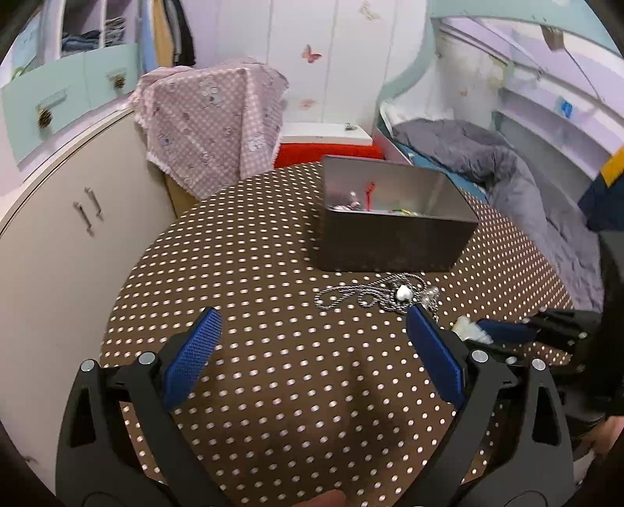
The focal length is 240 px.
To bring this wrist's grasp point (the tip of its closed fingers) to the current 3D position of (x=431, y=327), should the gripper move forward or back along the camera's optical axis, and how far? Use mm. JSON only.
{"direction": "back", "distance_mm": 46}

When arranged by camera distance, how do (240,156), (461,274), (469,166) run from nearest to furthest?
1. (461,274)
2. (240,156)
3. (469,166)

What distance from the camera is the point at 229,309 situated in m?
0.180

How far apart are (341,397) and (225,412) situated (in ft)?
0.255

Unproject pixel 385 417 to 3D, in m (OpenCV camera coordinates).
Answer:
(0.048, 0.118, 0.124)

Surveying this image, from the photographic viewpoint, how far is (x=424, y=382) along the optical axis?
5.60 inches

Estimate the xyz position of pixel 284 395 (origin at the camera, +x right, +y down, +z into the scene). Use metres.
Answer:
(-0.019, 0.101, 0.135)

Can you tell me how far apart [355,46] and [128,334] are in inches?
68.13

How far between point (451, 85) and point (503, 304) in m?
1.899

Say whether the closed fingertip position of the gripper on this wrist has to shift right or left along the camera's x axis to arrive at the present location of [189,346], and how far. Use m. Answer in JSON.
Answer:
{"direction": "left", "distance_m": 0.047}

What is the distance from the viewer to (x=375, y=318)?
0.183 m

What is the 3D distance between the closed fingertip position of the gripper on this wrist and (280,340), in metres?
0.056

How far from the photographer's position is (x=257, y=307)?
0.184 metres

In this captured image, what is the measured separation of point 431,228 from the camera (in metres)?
0.179

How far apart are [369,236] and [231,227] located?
0.147 metres

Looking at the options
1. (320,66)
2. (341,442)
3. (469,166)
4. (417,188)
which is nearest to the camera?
(341,442)

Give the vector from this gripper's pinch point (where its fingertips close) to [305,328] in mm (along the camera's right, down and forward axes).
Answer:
(-5, 30, 43)

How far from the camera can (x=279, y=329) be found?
6.74 inches

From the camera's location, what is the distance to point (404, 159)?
47.46 inches

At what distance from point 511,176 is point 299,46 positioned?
138.6 centimetres

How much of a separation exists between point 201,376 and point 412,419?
0.149 m

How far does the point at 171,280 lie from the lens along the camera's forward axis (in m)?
0.193

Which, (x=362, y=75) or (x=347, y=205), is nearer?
(x=347, y=205)

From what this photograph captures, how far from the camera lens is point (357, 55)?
1.209 metres

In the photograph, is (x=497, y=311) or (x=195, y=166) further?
(x=195, y=166)

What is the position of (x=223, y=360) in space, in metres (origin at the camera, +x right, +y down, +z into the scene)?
(-0.064, 0.084, 0.148)
